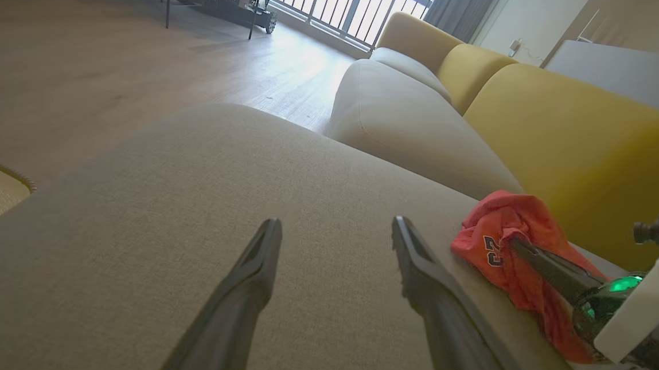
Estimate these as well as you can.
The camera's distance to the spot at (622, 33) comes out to 57 inches.
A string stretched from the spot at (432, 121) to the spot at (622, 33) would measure 59 inches.
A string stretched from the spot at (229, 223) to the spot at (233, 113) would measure 10 inches.
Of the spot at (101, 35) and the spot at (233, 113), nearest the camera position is the spot at (233, 113).
